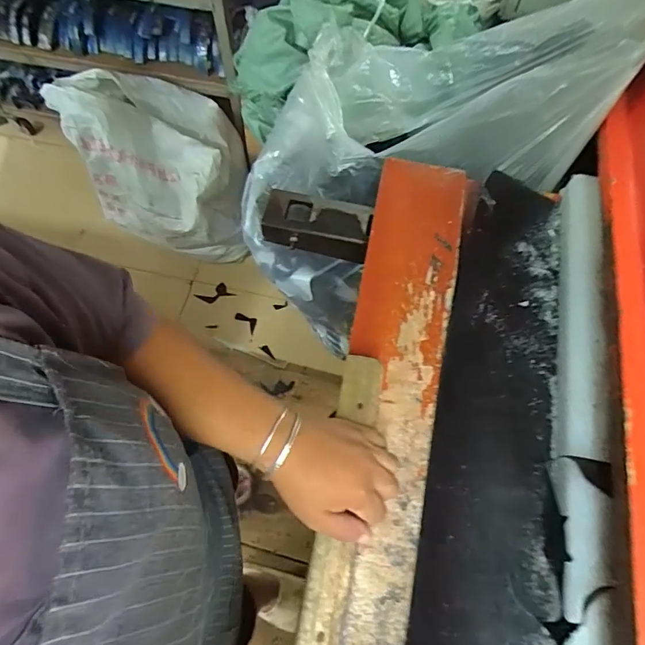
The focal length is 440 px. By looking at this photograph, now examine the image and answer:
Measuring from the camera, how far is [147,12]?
125.3cm

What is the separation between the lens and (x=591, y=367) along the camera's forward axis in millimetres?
487

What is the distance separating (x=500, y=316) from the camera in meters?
0.538

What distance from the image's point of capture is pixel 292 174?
765mm

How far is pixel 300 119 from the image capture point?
2.530ft

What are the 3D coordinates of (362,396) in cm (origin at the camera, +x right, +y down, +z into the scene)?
(4.0, 7.5, 44.3)

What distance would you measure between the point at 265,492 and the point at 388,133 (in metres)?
0.990

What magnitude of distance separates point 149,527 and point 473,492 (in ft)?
1.117

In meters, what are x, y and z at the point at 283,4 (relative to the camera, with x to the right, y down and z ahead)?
(-0.083, -0.670, 0.931)

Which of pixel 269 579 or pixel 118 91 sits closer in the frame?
pixel 269 579

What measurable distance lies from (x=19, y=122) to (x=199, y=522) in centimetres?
186.5

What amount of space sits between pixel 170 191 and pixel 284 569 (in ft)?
3.756

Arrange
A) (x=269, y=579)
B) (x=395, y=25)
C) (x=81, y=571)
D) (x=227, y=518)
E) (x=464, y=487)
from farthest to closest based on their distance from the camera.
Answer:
(x=269, y=579) > (x=395, y=25) > (x=227, y=518) > (x=464, y=487) > (x=81, y=571)

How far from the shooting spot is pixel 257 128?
1137 mm

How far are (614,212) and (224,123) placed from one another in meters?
1.258

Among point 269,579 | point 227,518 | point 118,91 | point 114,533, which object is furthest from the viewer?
point 118,91

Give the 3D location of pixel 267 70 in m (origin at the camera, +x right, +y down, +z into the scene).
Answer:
(-0.130, -0.593, 1.039)

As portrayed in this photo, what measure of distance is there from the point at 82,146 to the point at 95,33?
0.355m

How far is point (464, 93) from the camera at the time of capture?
2.130 ft

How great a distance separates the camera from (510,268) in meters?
0.564

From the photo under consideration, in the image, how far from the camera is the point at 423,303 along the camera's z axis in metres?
0.527

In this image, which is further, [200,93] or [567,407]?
[200,93]
